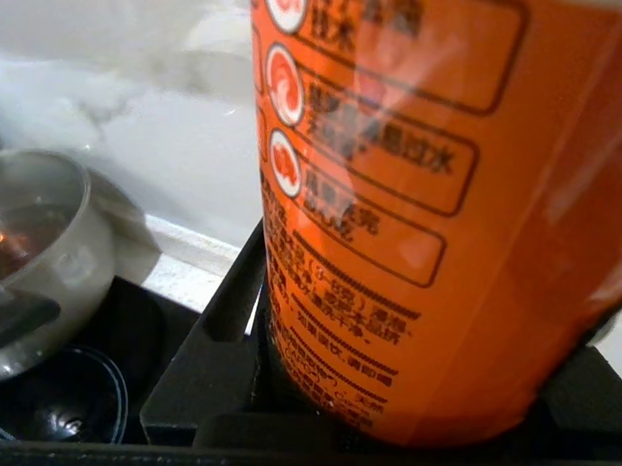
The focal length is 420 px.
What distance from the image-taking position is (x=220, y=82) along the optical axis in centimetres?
34.3

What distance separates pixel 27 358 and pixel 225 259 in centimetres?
19.9

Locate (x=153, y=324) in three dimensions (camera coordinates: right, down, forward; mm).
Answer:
(-161, 94, 441)

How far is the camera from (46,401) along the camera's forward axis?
0.39 m

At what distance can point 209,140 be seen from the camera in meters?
0.38

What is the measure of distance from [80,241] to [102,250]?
1.41 inches

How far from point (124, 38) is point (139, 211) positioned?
0.19 meters

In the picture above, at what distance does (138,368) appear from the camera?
406 mm

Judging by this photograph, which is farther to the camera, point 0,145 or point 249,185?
point 0,145

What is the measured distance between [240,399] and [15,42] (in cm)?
48.3

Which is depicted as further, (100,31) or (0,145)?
(0,145)

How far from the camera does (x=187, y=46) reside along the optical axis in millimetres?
337

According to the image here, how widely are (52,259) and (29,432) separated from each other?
0.15 meters

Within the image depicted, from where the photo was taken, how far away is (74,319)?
419mm

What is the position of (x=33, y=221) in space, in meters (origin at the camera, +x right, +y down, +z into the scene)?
(-0.301, -0.012, 0.476)

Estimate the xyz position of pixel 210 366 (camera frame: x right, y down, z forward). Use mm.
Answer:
(-18, 24, 77)

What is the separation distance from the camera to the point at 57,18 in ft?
1.24

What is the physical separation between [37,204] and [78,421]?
23.9 cm

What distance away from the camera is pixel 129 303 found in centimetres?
46.1

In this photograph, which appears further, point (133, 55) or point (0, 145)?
point (0, 145)

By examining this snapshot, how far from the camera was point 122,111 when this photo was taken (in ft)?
1.33
